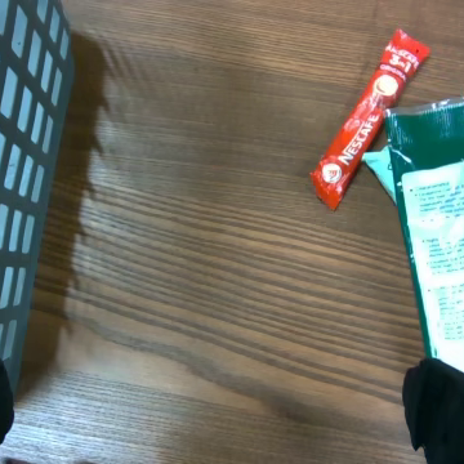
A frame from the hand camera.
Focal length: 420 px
The sideways correction needed to align the end effector with the red Nescafe stick sachet seen at (406, 52) is 15.5 centimetres to the right.
